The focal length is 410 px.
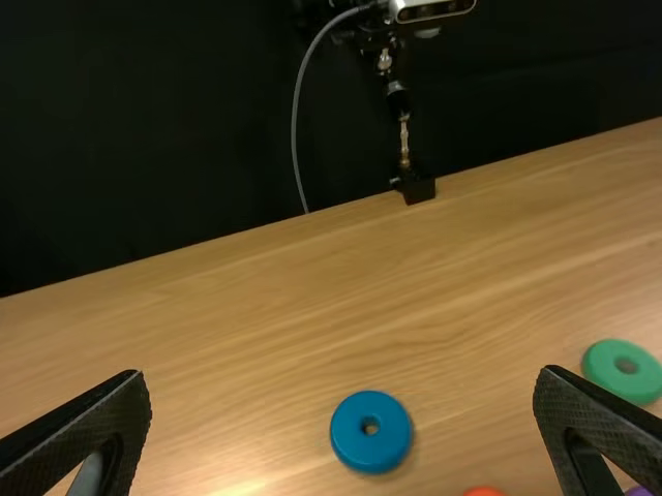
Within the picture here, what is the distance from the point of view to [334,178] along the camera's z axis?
68.9 cm

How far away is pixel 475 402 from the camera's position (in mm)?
348

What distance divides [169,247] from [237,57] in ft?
1.102

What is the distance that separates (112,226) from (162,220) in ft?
0.252

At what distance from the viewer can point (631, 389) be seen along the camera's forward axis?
0.319 m

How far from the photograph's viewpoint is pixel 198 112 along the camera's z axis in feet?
1.880

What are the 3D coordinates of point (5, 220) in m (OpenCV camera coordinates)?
(-0.481, -0.037, 0.585)

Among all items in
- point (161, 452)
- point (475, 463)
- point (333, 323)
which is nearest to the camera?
point (475, 463)

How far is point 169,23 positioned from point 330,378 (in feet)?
1.537

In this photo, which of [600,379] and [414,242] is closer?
[600,379]

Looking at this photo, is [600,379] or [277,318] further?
[277,318]

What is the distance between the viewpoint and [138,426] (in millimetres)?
77

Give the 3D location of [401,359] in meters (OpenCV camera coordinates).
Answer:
(0.065, 0.109, 0.392)

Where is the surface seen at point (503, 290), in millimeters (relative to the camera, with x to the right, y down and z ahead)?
(183, 49, 439)

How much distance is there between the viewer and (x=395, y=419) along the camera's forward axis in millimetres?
328

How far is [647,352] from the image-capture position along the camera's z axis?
13.41 inches

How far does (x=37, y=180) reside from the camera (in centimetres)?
56.4

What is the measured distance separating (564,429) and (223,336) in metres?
0.410

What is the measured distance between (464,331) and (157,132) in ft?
1.596

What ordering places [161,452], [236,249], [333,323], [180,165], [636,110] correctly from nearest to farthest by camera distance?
[161,452], [333,323], [236,249], [180,165], [636,110]

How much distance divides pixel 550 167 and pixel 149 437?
62.5cm

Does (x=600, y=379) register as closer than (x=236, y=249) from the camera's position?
Yes

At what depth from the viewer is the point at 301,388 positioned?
382 millimetres
